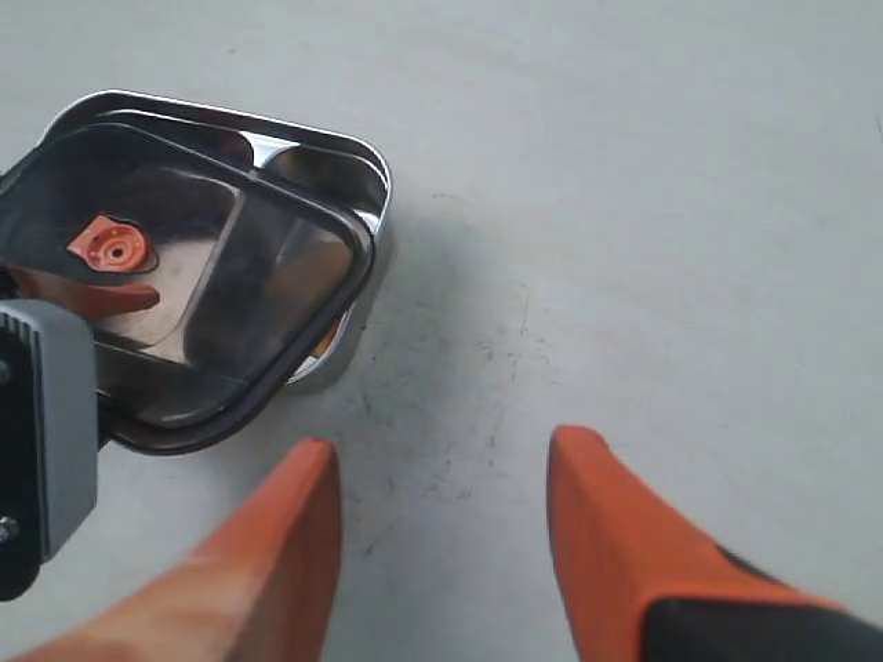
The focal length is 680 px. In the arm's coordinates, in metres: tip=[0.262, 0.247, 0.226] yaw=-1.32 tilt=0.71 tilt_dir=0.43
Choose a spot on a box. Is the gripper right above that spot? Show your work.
Box: at (324, 145)
Going straight down, the gripper lands at: (503, 526)
Offset right in the image ≈ -0.093 m
Offset up in the image ≈ 0.197 m
Image right, in the arm's axes = (cos(yaw), sin(yaw)) = (cos(-1.32), sin(-1.32)) = (0.248, -0.969)
Image up, in the arm's axes = (-sin(yaw), cos(yaw)) = (0.969, 0.248)
Move = offset right * image right + offset up * image up = -0.093 * (0.248, -0.969) + 0.197 * (0.969, 0.248) = (0.168, 0.139) m
Target = tip + move = (0.262, 0.247) + (0.168, 0.139) = (0.430, 0.386) m
Length of the move = sqrt(0.168^2 + 0.139^2) = 0.218 m
Lined up (within 0.02 m)? 0.218 >= 0.02, so no
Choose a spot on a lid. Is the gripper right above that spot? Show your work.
Lid: at (236, 305)
Going straight down, the gripper lands at: (503, 526)
Offset right in the image ≈ -0.125 m
Offset up in the image ≈ 0.098 m
Image right, in the arm's axes = (cos(yaw), sin(yaw)) = (cos(-1.32), sin(-1.32)) = (0.248, -0.969)
Image up, in the arm's axes = (-sin(yaw), cos(yaw)) = (0.969, 0.248)
Move = offset right * image right + offset up * image up = -0.125 * (0.248, -0.969) + 0.098 * (0.969, 0.248) = (0.064, 0.145) m
Target = tip + move = (0.262, 0.247) + (0.064, 0.145) = (0.326, 0.392) m
Length of the move = sqrt(0.064^2 + 0.145^2) = 0.158 m
Lined up (within 0.02 m)? 0.158 >= 0.02, so no
